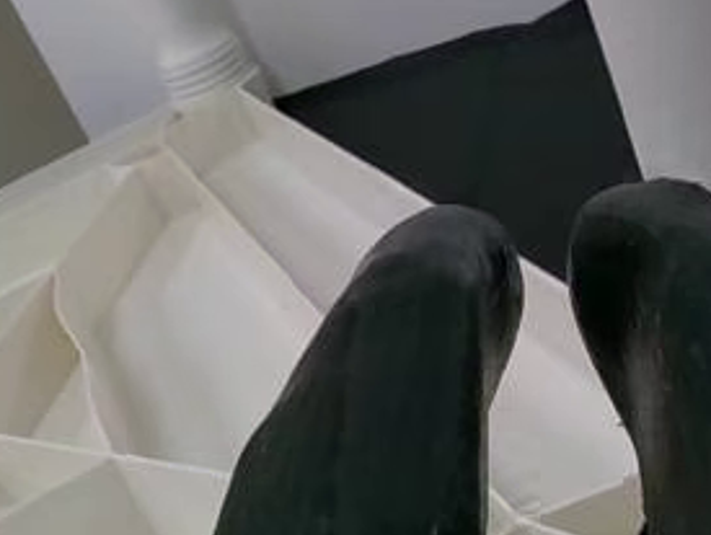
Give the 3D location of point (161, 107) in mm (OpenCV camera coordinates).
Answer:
(-115, -96, 628)

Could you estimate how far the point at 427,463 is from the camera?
0.07 m

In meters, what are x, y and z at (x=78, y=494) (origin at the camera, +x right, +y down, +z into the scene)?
(-0.071, 0.058, 0.289)

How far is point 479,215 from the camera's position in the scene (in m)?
0.09

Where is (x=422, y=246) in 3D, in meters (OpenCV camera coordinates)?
(0.006, -0.002, 0.085)

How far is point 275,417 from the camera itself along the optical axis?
73 millimetres

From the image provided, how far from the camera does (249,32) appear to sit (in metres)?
0.66

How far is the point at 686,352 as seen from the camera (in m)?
0.07

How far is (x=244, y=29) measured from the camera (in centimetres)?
65.9

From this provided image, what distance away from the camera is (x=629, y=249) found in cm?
8.5

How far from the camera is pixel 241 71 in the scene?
25.80 inches

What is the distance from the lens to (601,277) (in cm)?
8.7
